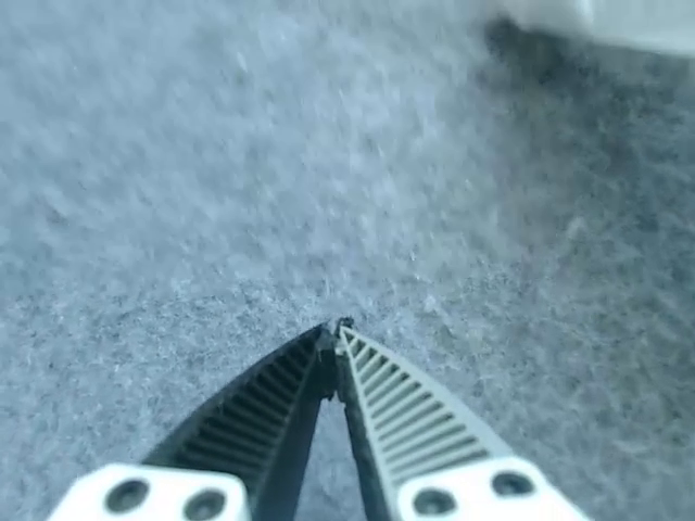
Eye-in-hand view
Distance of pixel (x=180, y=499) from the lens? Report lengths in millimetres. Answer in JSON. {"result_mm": 74}
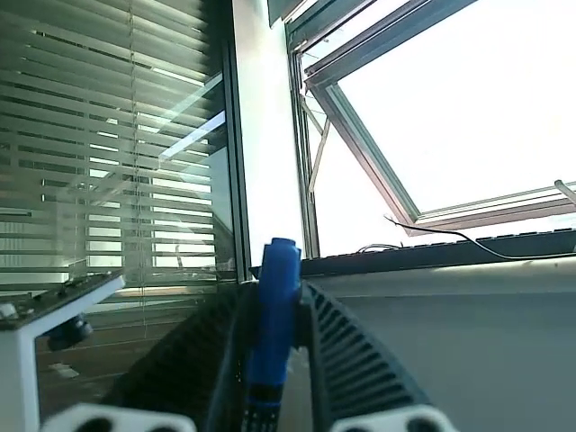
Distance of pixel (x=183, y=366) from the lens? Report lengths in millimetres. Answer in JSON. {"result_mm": 89}
